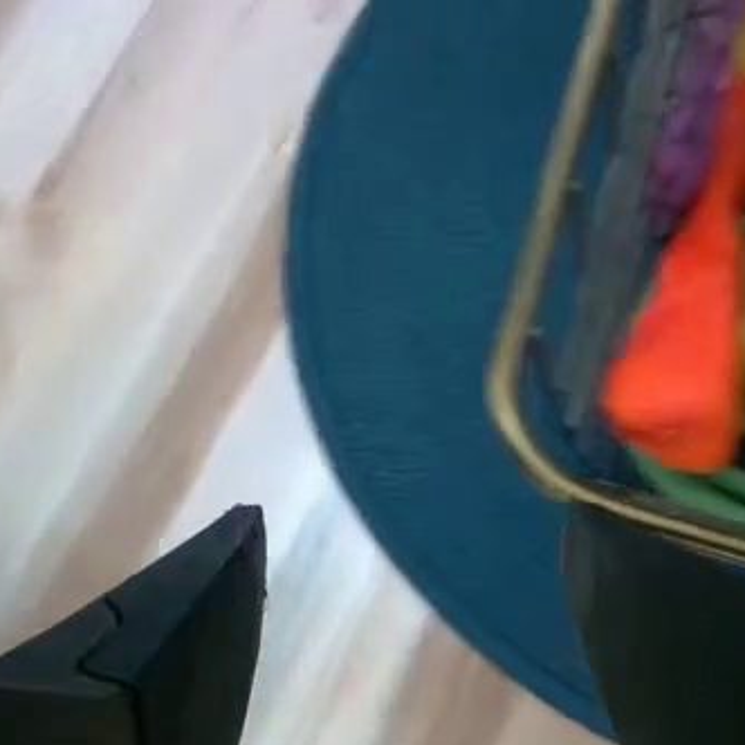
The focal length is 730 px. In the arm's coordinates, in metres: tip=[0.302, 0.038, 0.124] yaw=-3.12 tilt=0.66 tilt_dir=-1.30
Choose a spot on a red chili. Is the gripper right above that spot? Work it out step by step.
Red chili: pixel (676, 407)
Going straight down, the gripper lands at: (457, 584)
Offset right in the picture ≈ 0.059 m
Offset up in the picture ≈ 0.040 m
Picture right, in the arm's axes = (cos(yaw), sin(yaw)) = (cos(-3.12), sin(-3.12)) = (-1.000, -0.022)
Picture up, in the arm's axes = (-sin(yaw), cos(yaw)) = (0.022, -1.000)
Move = offset right × picture right + offset up × picture up = 0.059 × (-1.000, -0.022) + 0.040 × (0.022, -1.000) = (-0.058, -0.041) m
Goal = tip + move = (0.302, 0.038) + (-0.058, -0.041) = (0.244, -0.003) m
Distance to move = √((-0.058)² + (-0.041)²) = 0.071 m
Lined up (within 0.02 m)? 0.071 ≥ 0.02, so no
